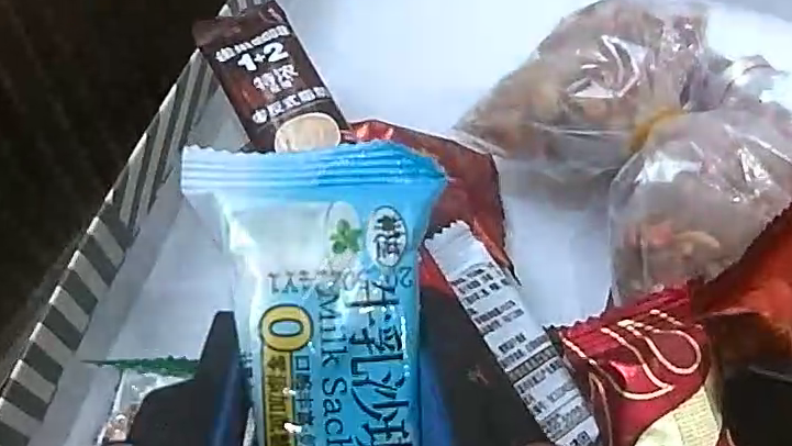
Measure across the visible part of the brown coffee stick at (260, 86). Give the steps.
True span ≈ 2.4 cm
Edge pixels: (231, 103), (311, 60)
Apparent span = √((311 − 231)² + (103 − 60)²) = 91 px
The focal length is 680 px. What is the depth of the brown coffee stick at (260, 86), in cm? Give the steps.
Depth = focal length × true span / apparent span = 680 × 2.4 / 91 = 17.9 cm
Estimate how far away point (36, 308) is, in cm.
39.4
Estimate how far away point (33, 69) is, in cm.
34.4
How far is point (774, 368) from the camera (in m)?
0.095
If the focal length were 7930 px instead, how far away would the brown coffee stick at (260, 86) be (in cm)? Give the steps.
Depth = focal length × true span / apparent span = 7930 × 2.4 / 91 = 209.1 cm
